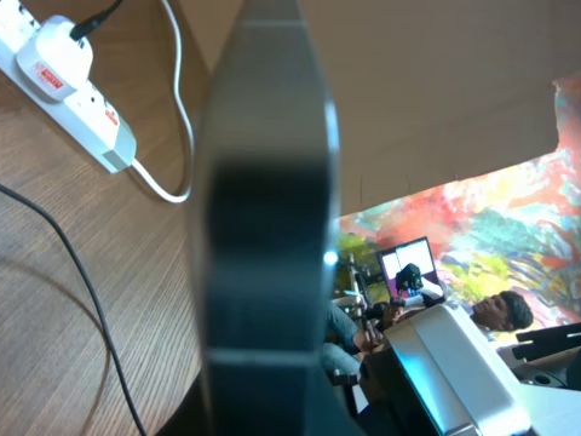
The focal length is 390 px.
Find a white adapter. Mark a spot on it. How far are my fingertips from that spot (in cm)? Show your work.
Where the fingertips would meet: pixel (251, 358), depth ≈ 9.5 cm
White adapter: pixel (55, 58), depth ≈ 31.0 cm
Ahead = object depth - fingertip depth = 31.0 - 9.5 = 21.5 cm
Right of the fingertips ≈ -15.9 cm
Down from the fingertips ≈ -16.2 cm
Total distance = sqrt(ahead^2 + right^2 + down^2) = sqrt(21.5^2 + (-15.9)^2 + (-16.2)^2) = 31.3 cm
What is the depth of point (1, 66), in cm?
32.1
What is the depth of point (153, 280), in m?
0.43
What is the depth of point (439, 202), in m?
2.22
